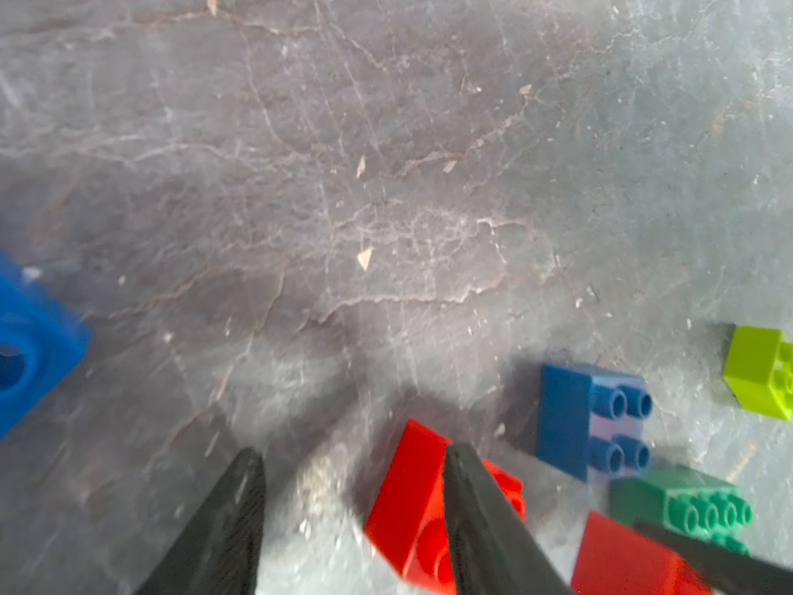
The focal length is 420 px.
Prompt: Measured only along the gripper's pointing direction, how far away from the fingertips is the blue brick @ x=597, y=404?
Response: 3.8 cm

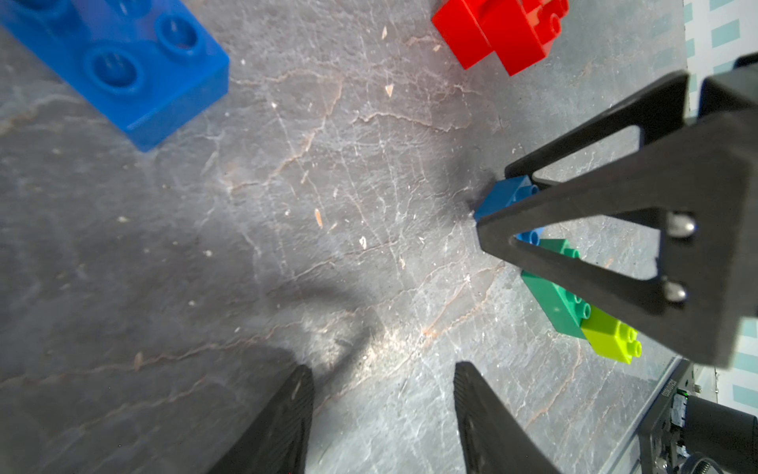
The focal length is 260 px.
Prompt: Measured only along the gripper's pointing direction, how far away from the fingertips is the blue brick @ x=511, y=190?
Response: 7.6 cm

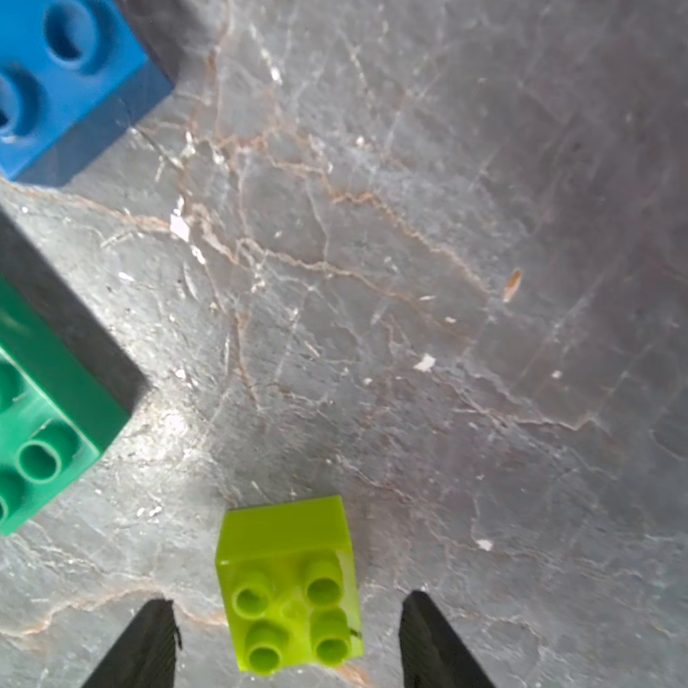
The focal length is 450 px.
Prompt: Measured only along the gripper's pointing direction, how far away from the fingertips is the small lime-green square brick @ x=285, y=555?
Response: 1.1 cm

